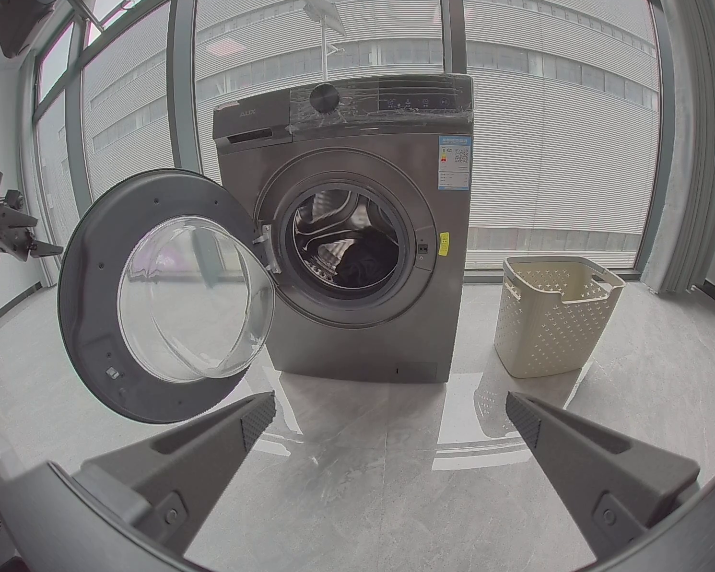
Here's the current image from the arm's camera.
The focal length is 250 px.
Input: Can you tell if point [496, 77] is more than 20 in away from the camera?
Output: yes
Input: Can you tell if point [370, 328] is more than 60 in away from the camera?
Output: no
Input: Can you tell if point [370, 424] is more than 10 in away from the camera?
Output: yes
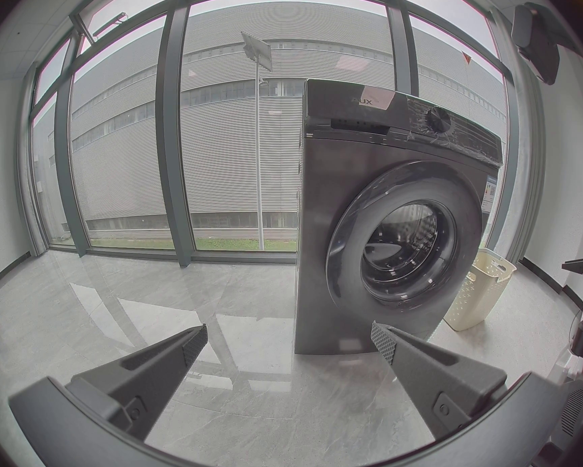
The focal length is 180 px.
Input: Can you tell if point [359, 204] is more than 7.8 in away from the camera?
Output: yes
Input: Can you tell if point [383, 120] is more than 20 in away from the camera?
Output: no
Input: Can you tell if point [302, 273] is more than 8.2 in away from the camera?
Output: yes
